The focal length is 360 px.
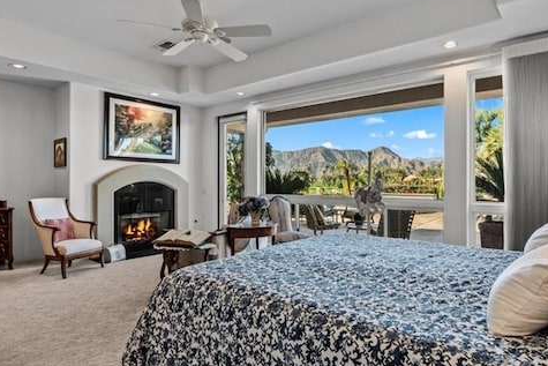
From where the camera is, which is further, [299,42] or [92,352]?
[299,42]

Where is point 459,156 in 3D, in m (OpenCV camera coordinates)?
(2.02, -0.29, 3.70)

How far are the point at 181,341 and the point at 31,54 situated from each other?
4063 millimetres

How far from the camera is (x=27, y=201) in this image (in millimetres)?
5498

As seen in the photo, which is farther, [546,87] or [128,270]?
[128,270]

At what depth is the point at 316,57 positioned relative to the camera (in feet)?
13.7

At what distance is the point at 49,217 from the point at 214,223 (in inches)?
101

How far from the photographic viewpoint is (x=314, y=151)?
546 cm

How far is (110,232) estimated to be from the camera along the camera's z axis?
5530 millimetres

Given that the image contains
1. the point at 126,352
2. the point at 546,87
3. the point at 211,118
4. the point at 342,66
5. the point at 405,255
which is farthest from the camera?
the point at 211,118

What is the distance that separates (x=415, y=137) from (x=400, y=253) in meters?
2.44

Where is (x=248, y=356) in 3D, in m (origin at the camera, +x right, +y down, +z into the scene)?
(-0.10, 0.72, 1.53)

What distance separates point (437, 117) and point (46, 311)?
14.7ft

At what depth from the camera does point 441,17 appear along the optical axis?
10.5 feet

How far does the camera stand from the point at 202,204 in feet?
22.3

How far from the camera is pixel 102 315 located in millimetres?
3202

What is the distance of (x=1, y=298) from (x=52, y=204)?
1544mm

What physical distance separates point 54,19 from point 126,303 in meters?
3.08

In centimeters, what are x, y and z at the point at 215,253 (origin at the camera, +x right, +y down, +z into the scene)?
(-63, 76, 396)

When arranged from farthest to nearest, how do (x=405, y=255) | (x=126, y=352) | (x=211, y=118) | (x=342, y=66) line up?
(x=211, y=118), (x=342, y=66), (x=405, y=255), (x=126, y=352)

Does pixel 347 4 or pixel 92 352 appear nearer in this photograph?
pixel 92 352

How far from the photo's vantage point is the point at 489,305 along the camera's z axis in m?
1.21

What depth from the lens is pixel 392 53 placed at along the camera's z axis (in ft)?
12.2
